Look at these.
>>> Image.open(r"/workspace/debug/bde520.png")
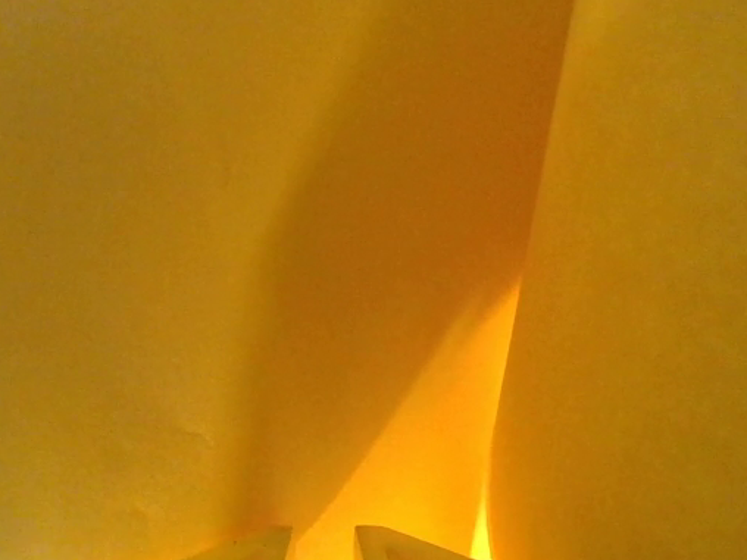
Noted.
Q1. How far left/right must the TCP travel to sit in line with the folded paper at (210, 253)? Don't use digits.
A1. left sixteen millimetres

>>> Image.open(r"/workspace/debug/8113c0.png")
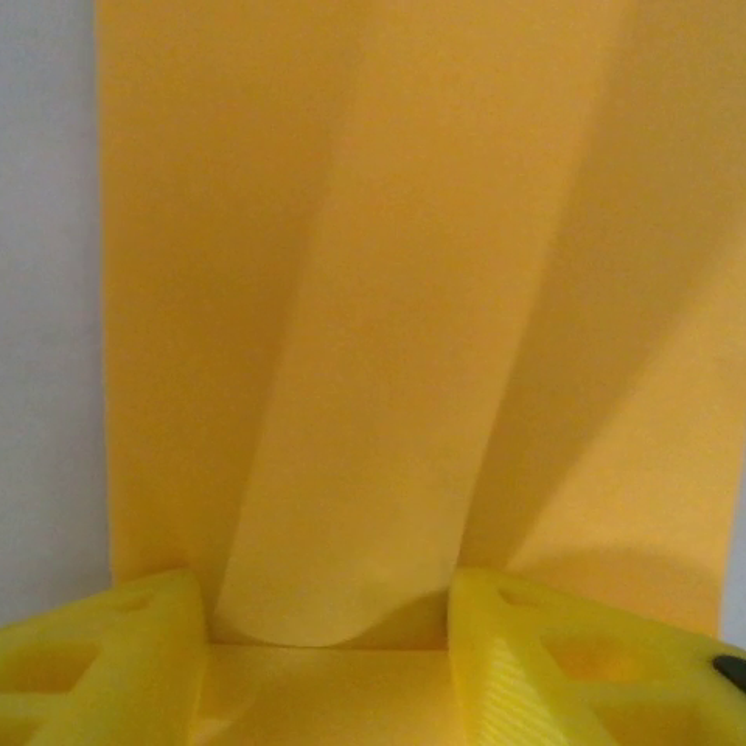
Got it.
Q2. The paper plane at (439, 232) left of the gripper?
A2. no

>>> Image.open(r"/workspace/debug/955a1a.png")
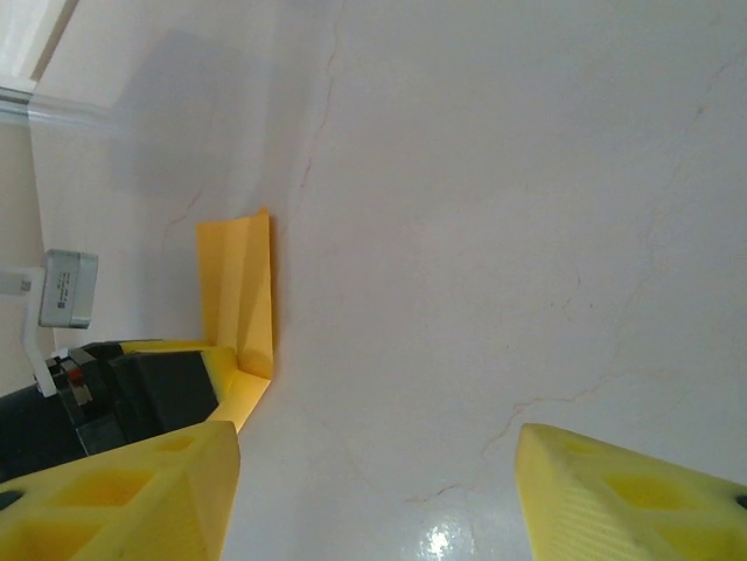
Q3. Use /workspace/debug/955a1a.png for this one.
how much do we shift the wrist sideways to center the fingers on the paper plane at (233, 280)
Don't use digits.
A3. left ninety-seven millimetres

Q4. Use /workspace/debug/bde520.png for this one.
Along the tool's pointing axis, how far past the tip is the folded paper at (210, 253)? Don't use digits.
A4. six millimetres

